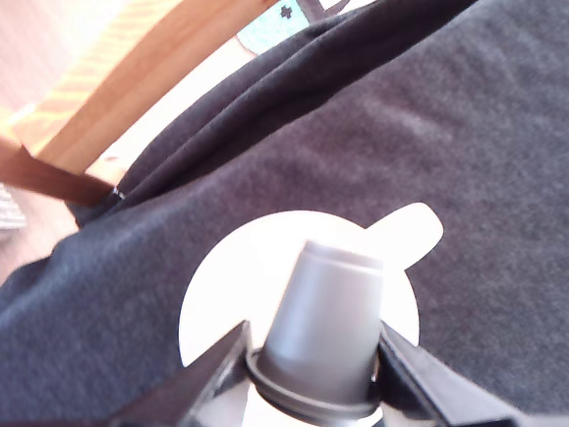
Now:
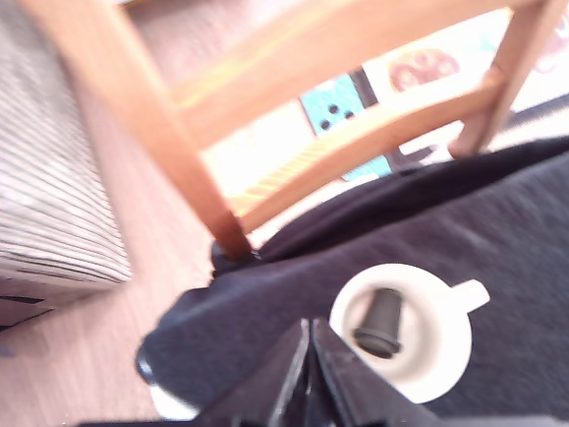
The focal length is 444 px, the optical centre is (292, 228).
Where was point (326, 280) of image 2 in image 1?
[199, 232]
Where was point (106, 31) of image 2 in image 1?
out of view
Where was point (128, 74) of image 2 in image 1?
out of view
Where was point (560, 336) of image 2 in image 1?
[548, 248]
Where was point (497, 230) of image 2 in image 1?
[449, 104]
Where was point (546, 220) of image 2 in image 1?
[521, 76]
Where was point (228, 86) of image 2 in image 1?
out of view
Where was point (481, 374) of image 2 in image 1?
[442, 321]
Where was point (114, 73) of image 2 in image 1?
out of view
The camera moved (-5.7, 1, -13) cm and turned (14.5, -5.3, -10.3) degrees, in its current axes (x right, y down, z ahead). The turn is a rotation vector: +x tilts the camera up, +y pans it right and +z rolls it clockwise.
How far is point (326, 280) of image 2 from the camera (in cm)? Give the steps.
Same point in image 1: (199, 232)
Lens distortion: small
Corrected for the turn = (199, 232) rotated by (-14.5, 5.3, 10.3) degrees = (230, 332)
Disparity in x = 230 - 326 = -96 px
Pixels from centre = 230 - 292 = -62 px
Depth = (focal length * move right - pixels from centre * move ahead) / disparity = (444 * (-5.7) - (-62) * (-13)) / (-96) = (-2530.8 - 806) / (-96) = -3336.8 / (-96) = 34.8 cm
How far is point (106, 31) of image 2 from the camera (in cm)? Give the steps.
Same point in image 1: out of view, so can't triangulate
Depth ~ 18.6 cm
